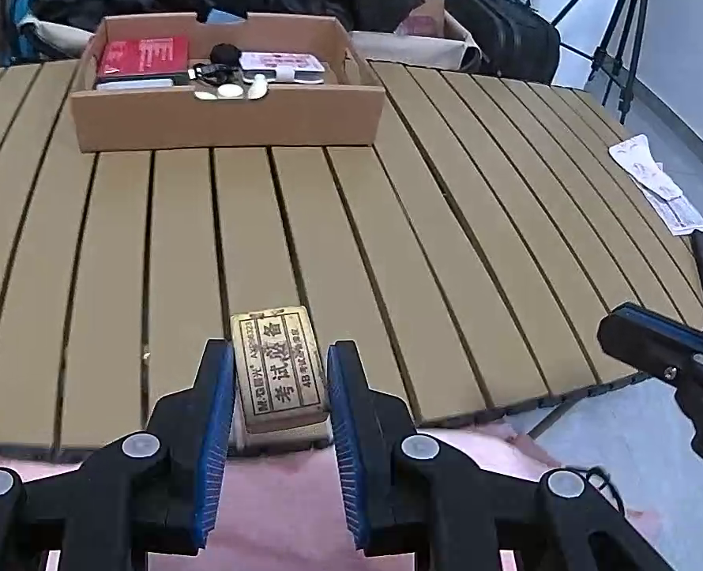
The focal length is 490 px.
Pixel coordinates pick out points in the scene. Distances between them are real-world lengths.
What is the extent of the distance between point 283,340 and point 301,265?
263 millimetres

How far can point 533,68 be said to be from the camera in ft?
3.024

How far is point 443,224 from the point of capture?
1.499 feet

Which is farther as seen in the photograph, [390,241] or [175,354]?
[390,241]

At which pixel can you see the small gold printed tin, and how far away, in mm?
(280, 380), 120 mm

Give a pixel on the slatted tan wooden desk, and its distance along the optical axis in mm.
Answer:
[46,281], 320 mm

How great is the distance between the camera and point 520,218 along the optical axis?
0.491m

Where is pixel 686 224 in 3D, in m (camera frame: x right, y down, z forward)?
(0.483, -0.068, 0.571)

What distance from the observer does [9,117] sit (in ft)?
1.410

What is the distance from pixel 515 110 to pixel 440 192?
0.276 metres

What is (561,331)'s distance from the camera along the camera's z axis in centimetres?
40.3

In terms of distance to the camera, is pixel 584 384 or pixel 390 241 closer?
pixel 584 384

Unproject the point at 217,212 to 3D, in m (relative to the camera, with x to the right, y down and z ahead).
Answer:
(-0.116, -0.063, 0.409)

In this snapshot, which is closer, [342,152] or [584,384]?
[584,384]

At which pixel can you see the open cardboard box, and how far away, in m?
(226,115), 0.432 m

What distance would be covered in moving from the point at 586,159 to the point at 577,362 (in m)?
0.355

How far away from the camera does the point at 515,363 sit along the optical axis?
1.214ft

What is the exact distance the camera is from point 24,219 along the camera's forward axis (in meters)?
0.354

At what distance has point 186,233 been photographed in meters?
0.382

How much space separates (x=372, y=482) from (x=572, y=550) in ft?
0.113
